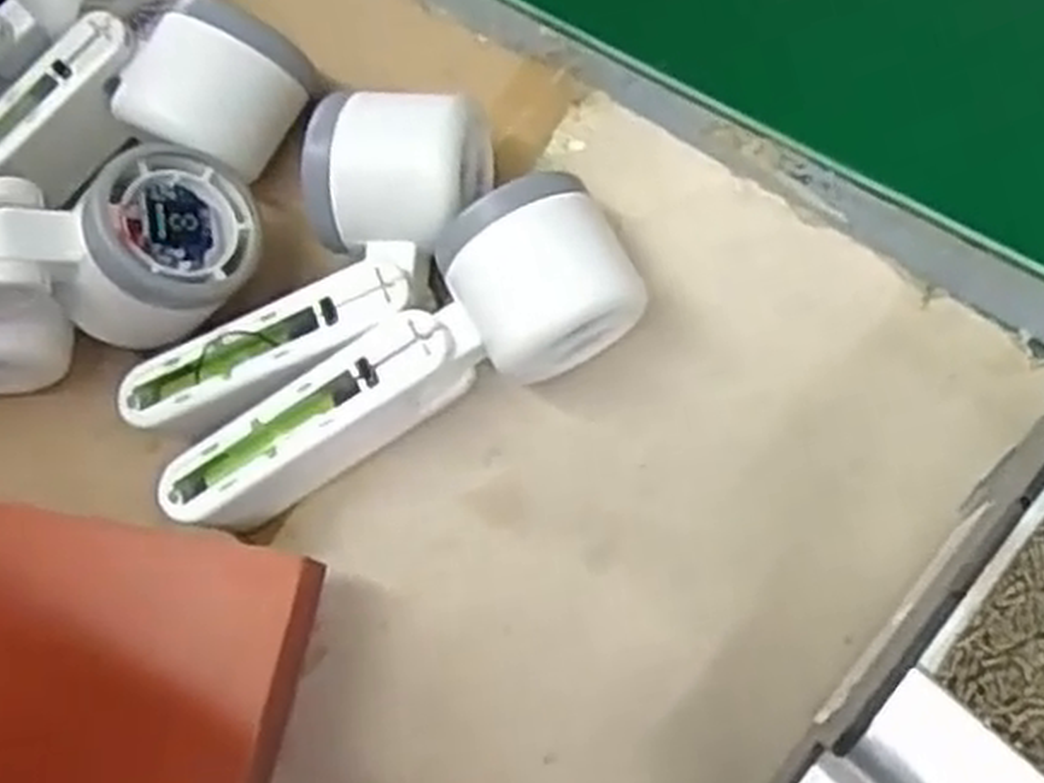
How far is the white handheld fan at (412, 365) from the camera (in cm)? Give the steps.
Endpoints: (158, 497), (618, 233)
True span ≈ 18.0 cm
Span in the image = √((618 - 158)² + (497 - 233)²) = 530 px
Focal length ≈ 1130 px
Distance = focal length · true span / span in the image = 1130 · 18.0 / 530 = 38.4 cm
